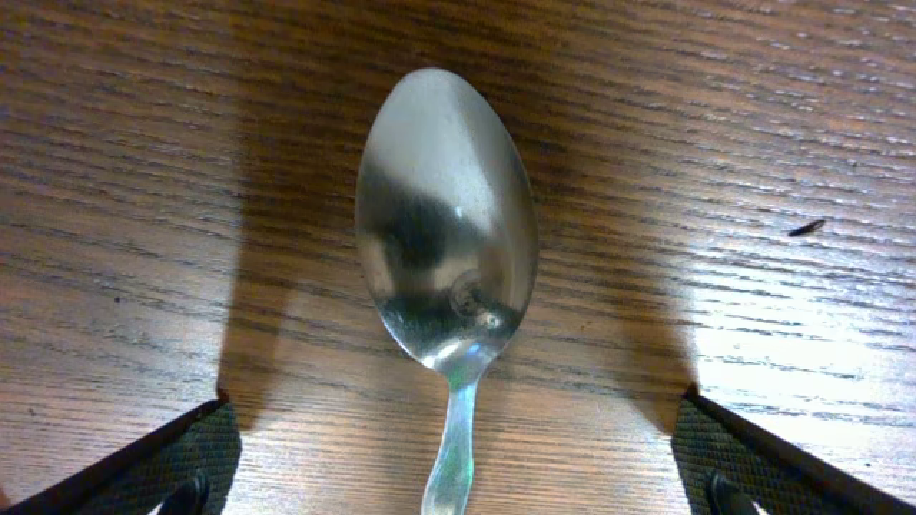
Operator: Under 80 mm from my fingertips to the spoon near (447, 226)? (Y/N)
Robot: Y
